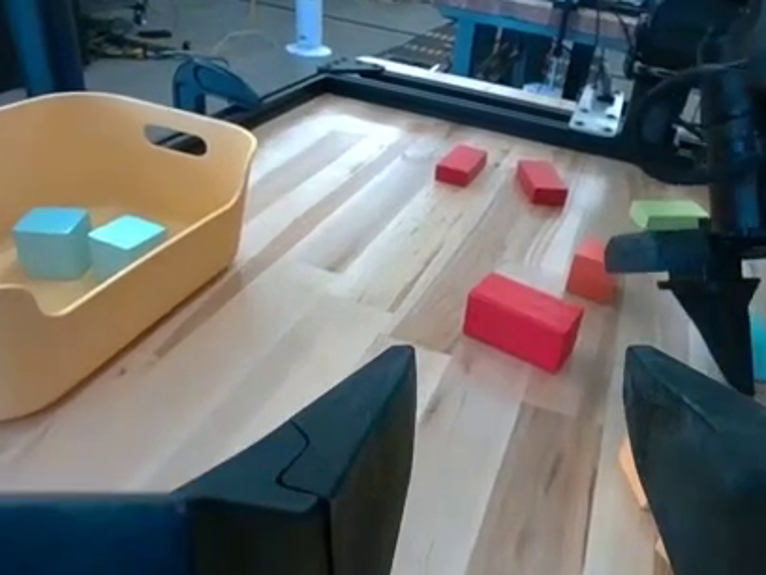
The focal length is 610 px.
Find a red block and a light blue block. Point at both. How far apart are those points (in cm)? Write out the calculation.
Red block: at (519, 320), depth ≈ 33.3 cm
Light blue block: at (51, 228), depth ≈ 33.1 cm
Gap across the image ≈ 26.1 cm
Depth gap = 33.3 − 33.1 = 0.2 cm
Straight-line distance = √(gap across the image² + depth gap²) = √(26.1² + 0.2²) = 26.1 cm
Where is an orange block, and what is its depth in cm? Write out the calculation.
Position in the image: (590, 282)
Opposite edges: (588, 297), (602, 243)
Size in pixels = √((602 − 588)² + (297 − 243)²) = 56 px
Physical size ≈ 3.8 cm
Distance from the camera = focal length × physical size ÷ size in pixels = 610 × 3.8 ÷ 56 = 41.4 cm
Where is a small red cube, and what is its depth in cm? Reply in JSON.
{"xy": [545, 188], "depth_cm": 51.8}
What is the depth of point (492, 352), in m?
0.347
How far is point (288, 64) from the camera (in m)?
3.670
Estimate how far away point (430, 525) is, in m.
0.249
